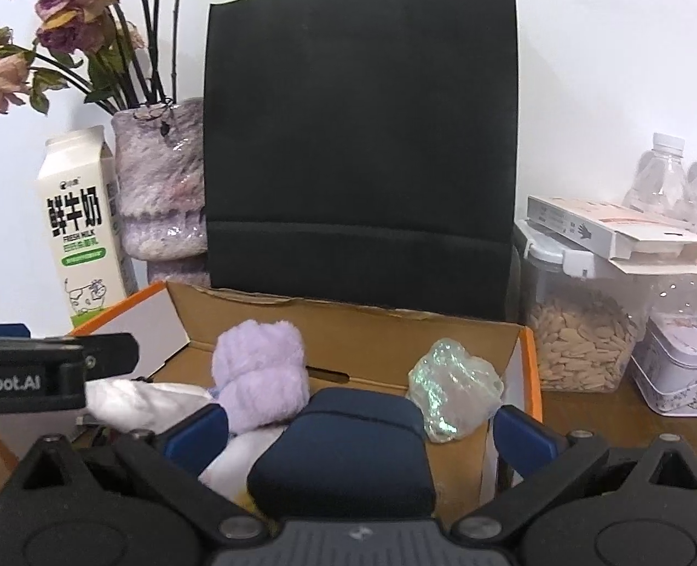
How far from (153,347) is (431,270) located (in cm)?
25.5

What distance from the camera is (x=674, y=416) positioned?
0.25 meters

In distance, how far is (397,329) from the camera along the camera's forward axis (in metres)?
0.30

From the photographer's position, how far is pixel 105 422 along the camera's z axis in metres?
0.20

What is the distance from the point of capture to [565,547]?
0.04 meters

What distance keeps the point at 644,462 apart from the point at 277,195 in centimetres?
30.1

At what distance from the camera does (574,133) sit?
0.33m

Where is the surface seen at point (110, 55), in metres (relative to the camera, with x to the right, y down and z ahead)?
(-0.212, -0.206, 0.274)

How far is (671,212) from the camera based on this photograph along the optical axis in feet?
0.95

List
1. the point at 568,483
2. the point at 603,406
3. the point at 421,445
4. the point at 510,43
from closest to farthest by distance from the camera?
the point at 568,483 → the point at 421,445 → the point at 510,43 → the point at 603,406

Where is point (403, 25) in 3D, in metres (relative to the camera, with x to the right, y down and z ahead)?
(0.036, -0.180, 0.240)

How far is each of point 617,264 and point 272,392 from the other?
222 mm

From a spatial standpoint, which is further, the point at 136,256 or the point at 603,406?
the point at 136,256

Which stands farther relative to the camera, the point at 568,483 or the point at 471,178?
the point at 471,178

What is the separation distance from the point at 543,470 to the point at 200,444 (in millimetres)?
92

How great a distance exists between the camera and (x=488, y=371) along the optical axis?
0.25 metres

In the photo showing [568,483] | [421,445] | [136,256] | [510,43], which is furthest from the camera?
[136,256]

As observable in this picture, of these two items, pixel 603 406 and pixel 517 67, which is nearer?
pixel 517 67

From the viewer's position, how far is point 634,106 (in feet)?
0.97

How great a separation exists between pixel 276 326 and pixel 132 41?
328mm

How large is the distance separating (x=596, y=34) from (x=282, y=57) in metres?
0.29

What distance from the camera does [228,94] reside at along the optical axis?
300 millimetres

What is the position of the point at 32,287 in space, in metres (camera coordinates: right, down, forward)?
(-0.654, -0.004, 0.654)
